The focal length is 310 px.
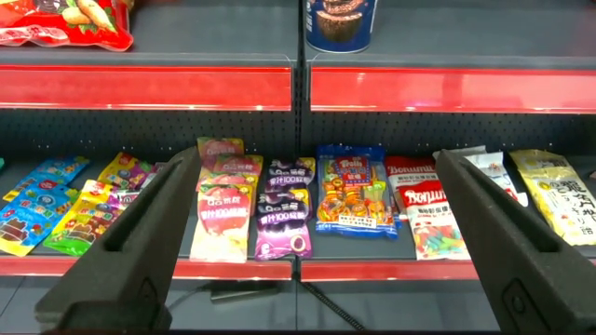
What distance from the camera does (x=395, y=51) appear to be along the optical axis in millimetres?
293

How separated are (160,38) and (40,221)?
53.7 cm

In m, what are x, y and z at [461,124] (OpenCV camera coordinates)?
(0.385, -0.113, 0.707)

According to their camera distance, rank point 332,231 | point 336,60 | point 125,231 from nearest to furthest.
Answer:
point 125,231 → point 336,60 → point 332,231

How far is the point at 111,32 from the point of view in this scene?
28.4cm

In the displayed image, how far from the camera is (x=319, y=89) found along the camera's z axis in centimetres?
29.0

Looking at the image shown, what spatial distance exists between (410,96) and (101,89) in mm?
311

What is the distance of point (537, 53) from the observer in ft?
0.99

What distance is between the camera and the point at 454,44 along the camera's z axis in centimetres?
30.8

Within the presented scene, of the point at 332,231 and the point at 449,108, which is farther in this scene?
the point at 332,231

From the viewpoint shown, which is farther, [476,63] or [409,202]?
[409,202]

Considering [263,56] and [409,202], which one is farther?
[409,202]

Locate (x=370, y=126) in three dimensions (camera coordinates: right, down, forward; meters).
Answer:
(0.168, -0.107, 0.702)

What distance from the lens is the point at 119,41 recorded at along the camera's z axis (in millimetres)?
287

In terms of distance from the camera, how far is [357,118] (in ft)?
2.25

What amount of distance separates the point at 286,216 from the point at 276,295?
0.39 metres

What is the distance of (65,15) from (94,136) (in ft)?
1.69

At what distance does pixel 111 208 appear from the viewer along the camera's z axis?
61.3 centimetres

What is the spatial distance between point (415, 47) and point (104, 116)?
2.218 ft

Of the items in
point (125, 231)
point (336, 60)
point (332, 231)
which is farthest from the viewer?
point (332, 231)

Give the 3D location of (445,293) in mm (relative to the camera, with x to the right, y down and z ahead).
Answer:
(454, 373, 923)

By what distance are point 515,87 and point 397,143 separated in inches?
17.66

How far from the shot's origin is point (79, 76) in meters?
0.30
